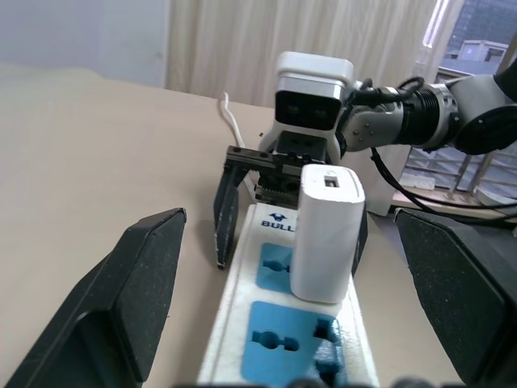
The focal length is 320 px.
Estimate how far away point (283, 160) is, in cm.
21.9
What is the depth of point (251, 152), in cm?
22.8
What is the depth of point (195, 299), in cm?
17.6
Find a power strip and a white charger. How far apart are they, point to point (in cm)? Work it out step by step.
Power strip: pixel (273, 339), depth ≈ 11.7 cm
White charger: pixel (331, 202), depth ≈ 11.2 cm
Gap across the image ≈ 5.4 cm
Depth gap = 11.7 - 11.2 = 0.5 cm
Straight-line distance = sqrt(gap across the image^2 + depth gap^2) = sqrt(5.4^2 + 0.5^2) = 5.4 cm
